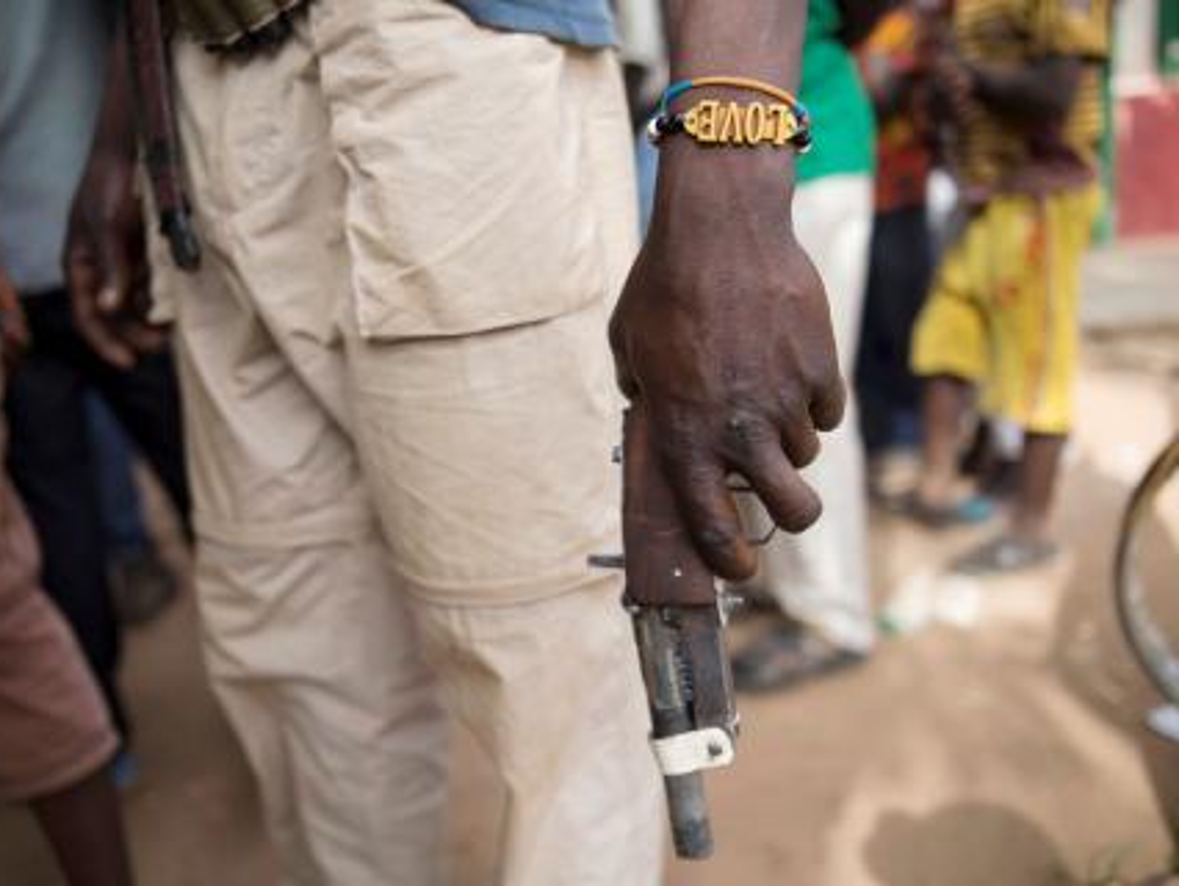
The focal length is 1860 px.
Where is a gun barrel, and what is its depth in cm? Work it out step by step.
Location: (690, 815)
Edges: (682, 776), (696, 856)
Apparent size = √((696 - 682)² + (856 - 776)²) = 81 px
Real size ≈ 4.5 cm
Distance = focal length × real size / apparent size = 1860 × 4.5 / 81 = 103.3 cm
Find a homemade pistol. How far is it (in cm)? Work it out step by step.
Location: (676, 643)
Edges: (632, 411), (709, 854)
Apparent size = √((709 - 632)² + (854 - 411)²) = 450 px
Real size ≈ 24.0 cm
Distance = focal length × real size / apparent size = 1860 × 24.0 / 450 = 99.2 cm
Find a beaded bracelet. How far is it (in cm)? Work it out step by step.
Location: (734, 117)
Edges: (654, 114), (809, 123)
Apparent size = √((809 - 654)² + (123 - 114)²) = 155 px
Real size ≈ 8.0 cm
Distance = focal length × real size / apparent size = 1860 × 8.0 / 155 = 96.0 cm
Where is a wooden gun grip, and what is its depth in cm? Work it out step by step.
Location: (657, 530)
Edges: (626, 411), (676, 604)
Apparent size = √((676 - 626)² + (604 - 411)²) = 199 px
Real size ≈ 10.6 cm
Distance = focal length × real size / apparent size = 1860 × 10.6 / 199 = 99.1 cm
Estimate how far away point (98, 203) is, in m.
1.427
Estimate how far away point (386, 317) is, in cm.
113.9
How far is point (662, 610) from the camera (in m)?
0.990
